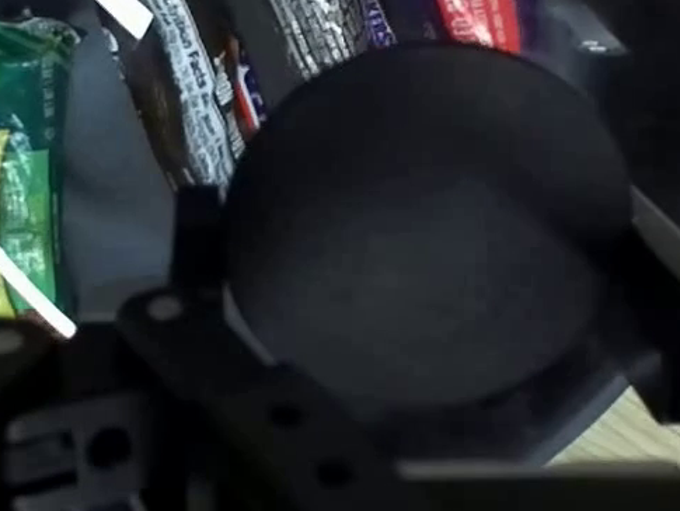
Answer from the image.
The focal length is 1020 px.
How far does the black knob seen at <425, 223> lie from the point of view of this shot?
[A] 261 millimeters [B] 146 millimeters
B
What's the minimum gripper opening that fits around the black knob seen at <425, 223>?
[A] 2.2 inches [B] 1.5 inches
A
